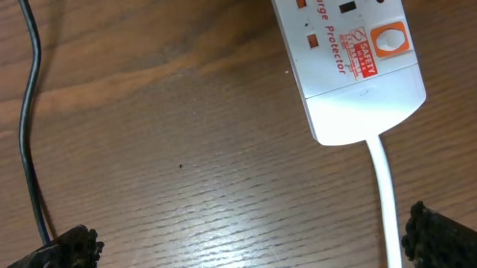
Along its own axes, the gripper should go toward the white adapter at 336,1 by 5.1 cm to the right and 6.5 cm up.
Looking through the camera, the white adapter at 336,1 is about 16.5 cm away.
